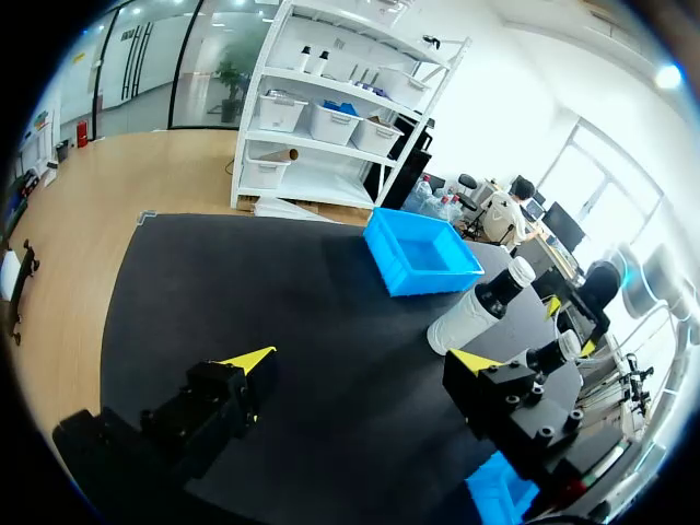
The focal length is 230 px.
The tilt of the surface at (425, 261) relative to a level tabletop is 1°.
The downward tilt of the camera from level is 42°.
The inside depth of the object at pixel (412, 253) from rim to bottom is 6.7 centimeters.
